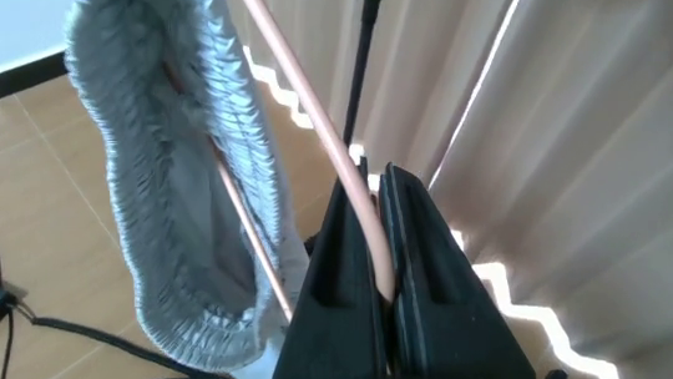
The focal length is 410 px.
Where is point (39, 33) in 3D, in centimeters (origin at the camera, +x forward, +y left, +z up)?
(145.6, 105.2, 55.5)

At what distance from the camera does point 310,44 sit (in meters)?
1.311

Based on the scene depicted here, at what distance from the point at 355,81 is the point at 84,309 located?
97.5 centimetres

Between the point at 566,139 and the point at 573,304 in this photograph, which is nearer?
the point at 566,139

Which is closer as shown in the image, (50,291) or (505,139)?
(505,139)

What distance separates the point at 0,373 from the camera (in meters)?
1.022

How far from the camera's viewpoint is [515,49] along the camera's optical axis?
76.9 cm

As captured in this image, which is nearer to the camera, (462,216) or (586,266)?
(586,266)

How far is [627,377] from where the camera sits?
1.014 m

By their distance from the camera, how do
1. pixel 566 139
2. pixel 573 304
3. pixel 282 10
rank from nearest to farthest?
pixel 566 139, pixel 573 304, pixel 282 10

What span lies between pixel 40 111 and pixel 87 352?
91.8 cm

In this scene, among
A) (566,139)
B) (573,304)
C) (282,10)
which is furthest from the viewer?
(282,10)

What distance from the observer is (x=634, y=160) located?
711mm

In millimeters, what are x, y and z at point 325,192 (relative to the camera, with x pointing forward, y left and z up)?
(1424, 32, -13)

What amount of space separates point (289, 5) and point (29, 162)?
1.007m

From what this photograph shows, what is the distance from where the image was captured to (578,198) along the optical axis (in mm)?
839

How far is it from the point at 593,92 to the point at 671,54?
12.6 cm

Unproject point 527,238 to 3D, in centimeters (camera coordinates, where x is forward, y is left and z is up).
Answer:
(101.9, -49.5, -12.8)

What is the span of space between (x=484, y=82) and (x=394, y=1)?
276 millimetres

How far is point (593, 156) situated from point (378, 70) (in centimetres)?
57.1

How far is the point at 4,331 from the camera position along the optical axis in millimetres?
1079

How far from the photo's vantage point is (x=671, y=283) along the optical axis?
2.583 ft

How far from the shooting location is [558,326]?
1107mm
